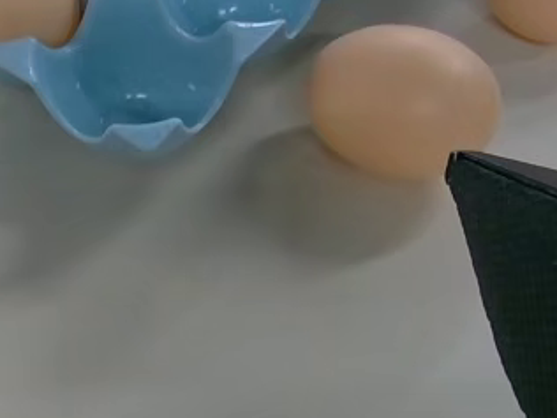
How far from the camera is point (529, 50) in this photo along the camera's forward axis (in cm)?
24.8

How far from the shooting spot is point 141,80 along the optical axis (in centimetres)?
18.5

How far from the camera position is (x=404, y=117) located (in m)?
0.172

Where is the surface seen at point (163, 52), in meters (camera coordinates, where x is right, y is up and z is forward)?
(-0.031, 0.042, 0.183)

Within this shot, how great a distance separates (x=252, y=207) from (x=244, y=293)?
0.094ft

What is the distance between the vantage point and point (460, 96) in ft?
0.570

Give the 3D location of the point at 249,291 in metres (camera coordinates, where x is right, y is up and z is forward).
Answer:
(-0.007, -0.019, 0.167)

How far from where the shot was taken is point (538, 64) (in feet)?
0.799

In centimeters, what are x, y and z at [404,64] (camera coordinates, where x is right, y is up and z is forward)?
(3.1, 3.6, 17.5)

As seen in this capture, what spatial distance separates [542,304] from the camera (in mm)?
85

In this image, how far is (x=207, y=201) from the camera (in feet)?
0.611

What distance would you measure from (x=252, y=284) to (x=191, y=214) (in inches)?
1.07

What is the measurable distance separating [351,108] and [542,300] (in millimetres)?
97

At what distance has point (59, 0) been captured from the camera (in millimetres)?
176

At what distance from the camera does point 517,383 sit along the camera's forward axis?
9.1 cm
